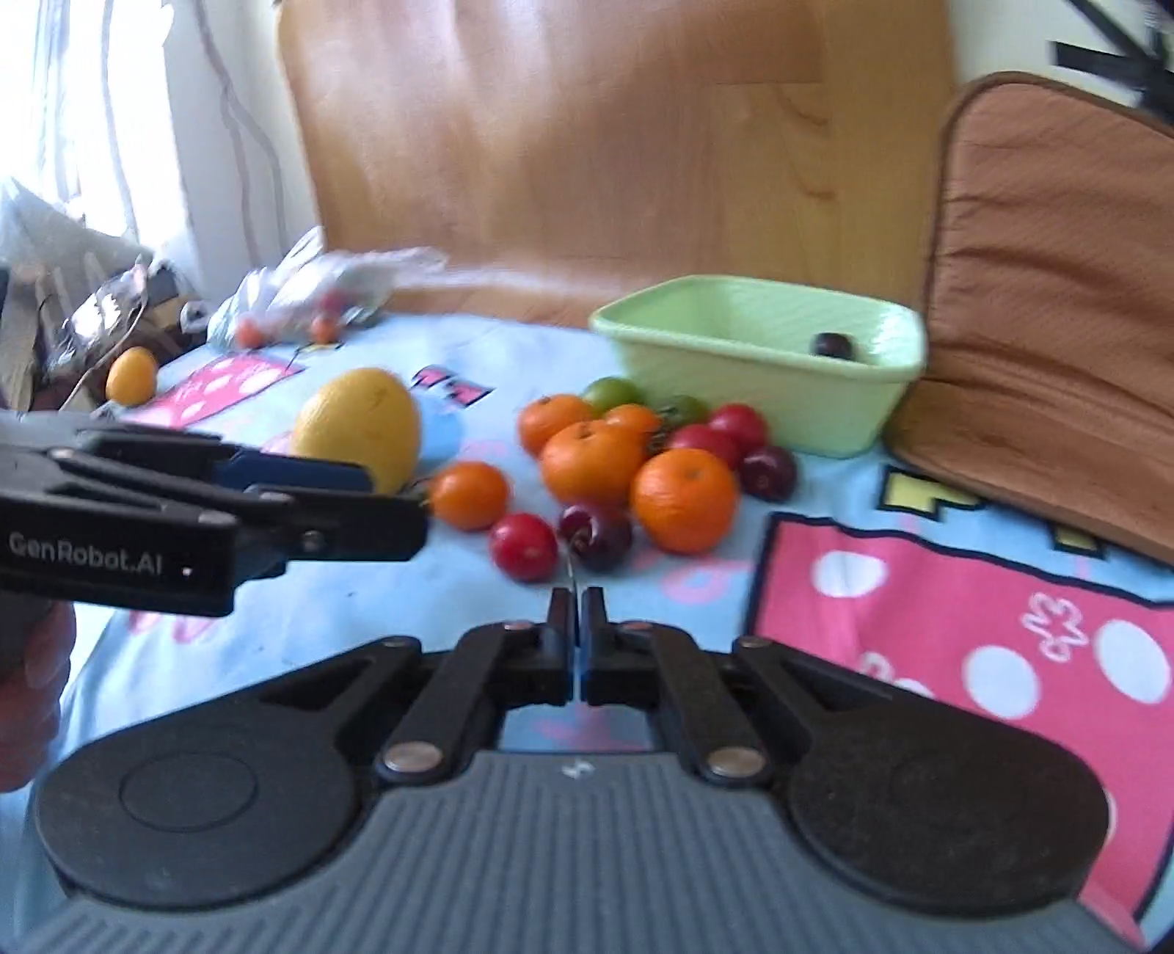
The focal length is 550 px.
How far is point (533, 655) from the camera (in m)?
0.093
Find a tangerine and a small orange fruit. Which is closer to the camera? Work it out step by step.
Tangerine: at (552, 412), depth ≈ 24.8 cm
Small orange fruit: at (687, 494), depth ≈ 18.6 cm
Depths: 18.6 < 24.8
Closer: small orange fruit
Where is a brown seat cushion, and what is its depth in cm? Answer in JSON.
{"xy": [1041, 405], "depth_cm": 24.3}
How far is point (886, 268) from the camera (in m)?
0.315
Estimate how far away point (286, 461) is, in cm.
16.6
